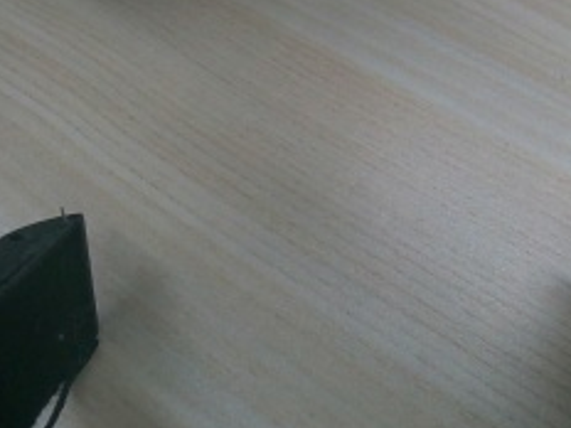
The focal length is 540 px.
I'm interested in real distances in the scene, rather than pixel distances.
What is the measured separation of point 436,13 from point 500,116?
33 millimetres

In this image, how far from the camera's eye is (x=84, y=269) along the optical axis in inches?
3.16

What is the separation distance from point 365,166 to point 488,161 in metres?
0.026

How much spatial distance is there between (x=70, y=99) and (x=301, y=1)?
0.060m

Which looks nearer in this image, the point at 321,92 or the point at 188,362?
the point at 188,362

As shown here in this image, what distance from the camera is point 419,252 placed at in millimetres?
104

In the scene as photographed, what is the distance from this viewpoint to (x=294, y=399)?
93mm

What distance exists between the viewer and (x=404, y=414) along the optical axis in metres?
0.091

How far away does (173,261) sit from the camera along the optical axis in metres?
0.105

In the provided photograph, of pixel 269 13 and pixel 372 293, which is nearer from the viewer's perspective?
pixel 372 293

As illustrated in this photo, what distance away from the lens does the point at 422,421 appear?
91 mm

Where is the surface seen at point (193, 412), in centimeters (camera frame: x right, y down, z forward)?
(-1.6, 3.4, 9.3)

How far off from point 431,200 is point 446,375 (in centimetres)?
3.4

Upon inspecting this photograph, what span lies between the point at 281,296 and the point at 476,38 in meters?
0.078

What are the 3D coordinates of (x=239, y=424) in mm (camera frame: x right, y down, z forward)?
(-8, 36, 92)

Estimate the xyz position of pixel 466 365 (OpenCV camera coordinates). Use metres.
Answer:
(0.032, 0.027, 0.095)

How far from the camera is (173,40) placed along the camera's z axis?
128 millimetres

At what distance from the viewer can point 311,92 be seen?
120 mm

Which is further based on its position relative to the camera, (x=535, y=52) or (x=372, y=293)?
(x=535, y=52)

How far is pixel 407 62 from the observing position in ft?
0.404

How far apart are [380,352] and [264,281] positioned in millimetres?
25
